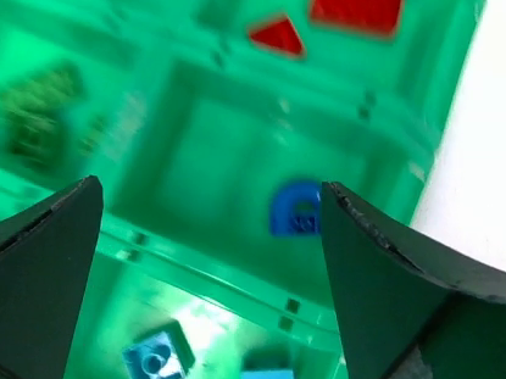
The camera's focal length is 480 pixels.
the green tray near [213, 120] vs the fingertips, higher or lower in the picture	higher
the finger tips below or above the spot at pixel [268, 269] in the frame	above
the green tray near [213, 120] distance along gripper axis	5.9 inches
